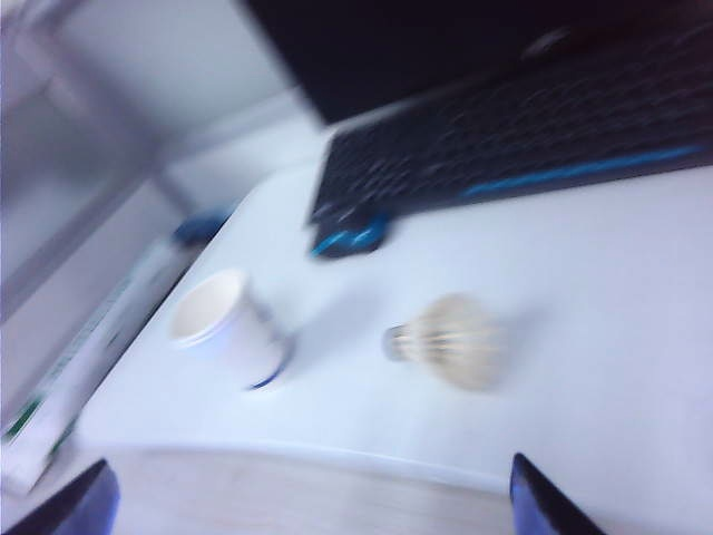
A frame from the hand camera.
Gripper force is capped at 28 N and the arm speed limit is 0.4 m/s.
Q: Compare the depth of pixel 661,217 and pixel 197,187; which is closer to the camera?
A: pixel 661,217
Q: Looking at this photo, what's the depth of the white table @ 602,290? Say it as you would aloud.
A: thirty-four centimetres
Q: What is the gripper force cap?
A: The gripper force is capped at 28 N.
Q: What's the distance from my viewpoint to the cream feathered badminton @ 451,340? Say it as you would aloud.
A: thirty-five centimetres
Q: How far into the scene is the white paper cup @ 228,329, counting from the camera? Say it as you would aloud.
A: thirty-eight centimetres
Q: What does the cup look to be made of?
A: Probably paper.
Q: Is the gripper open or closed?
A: It is open.
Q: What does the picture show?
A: A blurry, tilted view of a white table with a white cup, a cream shuttlecock, a small black and blue object and a black keyboard, with gripper tips at the bottom edge.
